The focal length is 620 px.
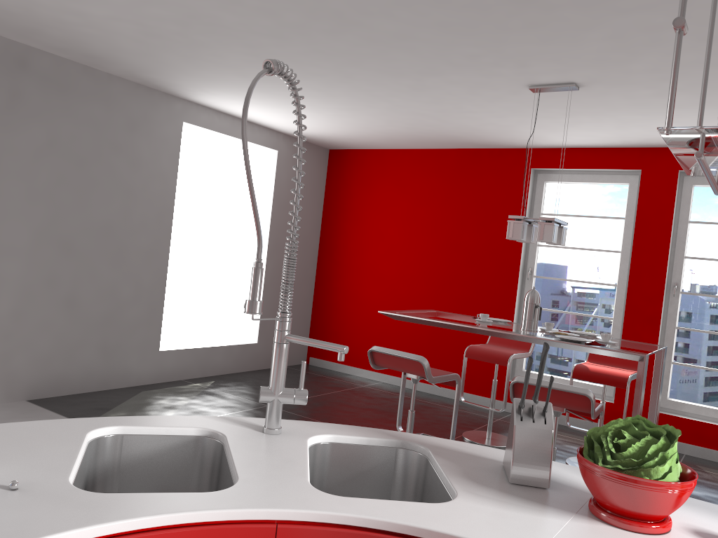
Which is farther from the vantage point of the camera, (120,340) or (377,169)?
(377,169)

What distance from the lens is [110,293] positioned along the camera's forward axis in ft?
17.1

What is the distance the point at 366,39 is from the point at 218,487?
110 inches

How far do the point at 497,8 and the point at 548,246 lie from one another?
3501 mm

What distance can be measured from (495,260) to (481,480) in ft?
16.4

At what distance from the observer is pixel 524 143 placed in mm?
5908

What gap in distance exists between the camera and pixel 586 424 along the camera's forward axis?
5.68 m

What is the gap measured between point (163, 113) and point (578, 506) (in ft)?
16.5

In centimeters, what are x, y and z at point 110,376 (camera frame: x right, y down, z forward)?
(-211, 91, 528)

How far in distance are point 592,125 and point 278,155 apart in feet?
10.7

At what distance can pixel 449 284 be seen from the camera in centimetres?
652

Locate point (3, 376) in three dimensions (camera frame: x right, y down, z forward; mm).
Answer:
(-2596, 785, 4536)

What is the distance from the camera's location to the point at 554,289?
6034 mm

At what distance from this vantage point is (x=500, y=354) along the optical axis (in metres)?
4.82

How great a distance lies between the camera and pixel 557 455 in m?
4.78

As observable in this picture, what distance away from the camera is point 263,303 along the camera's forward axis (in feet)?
22.3

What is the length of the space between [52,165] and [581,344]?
12.9 ft

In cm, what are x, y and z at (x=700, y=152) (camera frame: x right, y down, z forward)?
(56, -19, 103)

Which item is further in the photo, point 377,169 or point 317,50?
point 377,169

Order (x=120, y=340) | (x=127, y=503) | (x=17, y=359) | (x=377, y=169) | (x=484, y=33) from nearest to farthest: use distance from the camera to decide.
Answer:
(x=127, y=503) < (x=484, y=33) < (x=17, y=359) < (x=120, y=340) < (x=377, y=169)

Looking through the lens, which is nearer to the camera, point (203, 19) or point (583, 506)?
point (583, 506)

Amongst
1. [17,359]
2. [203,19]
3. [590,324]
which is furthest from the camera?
[590,324]

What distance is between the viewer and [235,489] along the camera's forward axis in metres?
1.21
